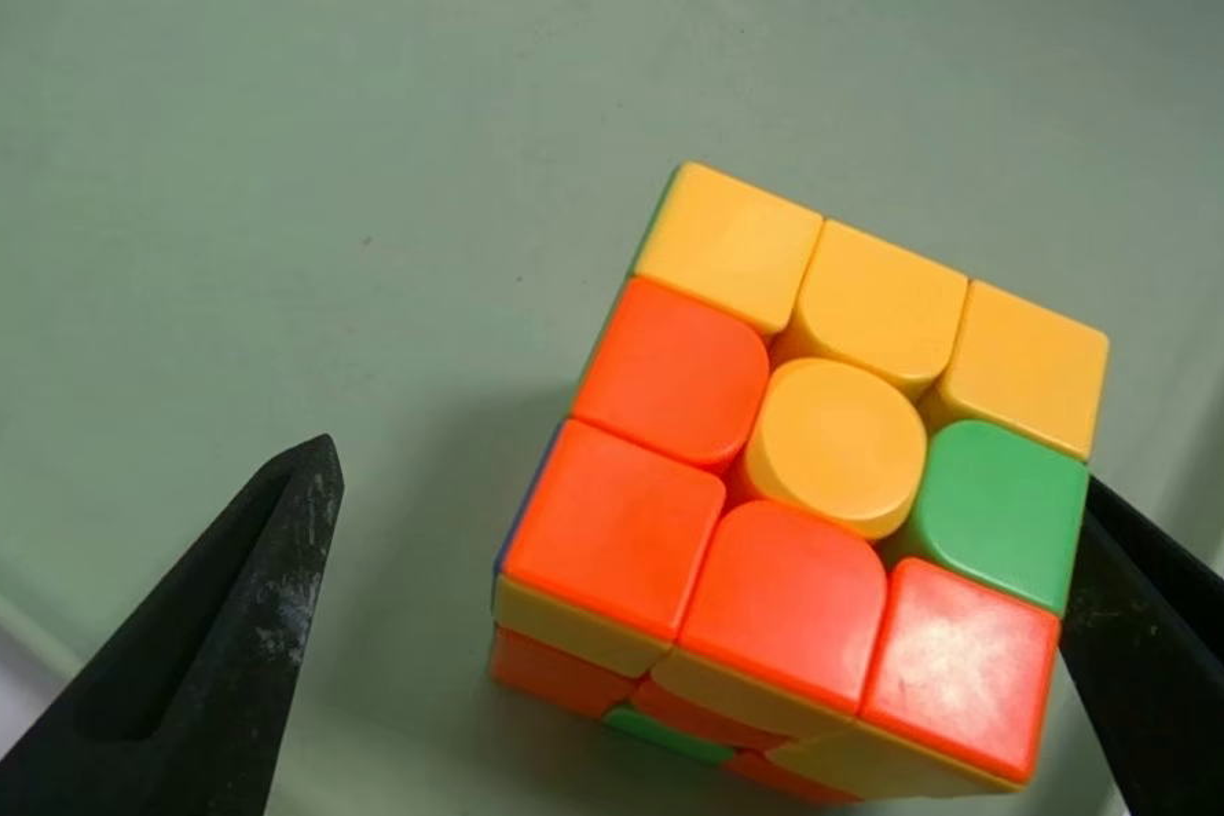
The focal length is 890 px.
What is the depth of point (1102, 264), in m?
0.178
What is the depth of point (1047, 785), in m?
0.138
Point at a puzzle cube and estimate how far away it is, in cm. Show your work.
Location: (807, 497)
Endpoints: (570, 411), (1061, 613)
Span in the image = √((1061 − 570)² + (613 − 411)²) = 531 px
Real span ≈ 5.4 cm
Distance from the camera = focal length × real span / span in the image = 890 × 5.4 / 531 = 9.1 cm
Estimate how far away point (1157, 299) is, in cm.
17.7
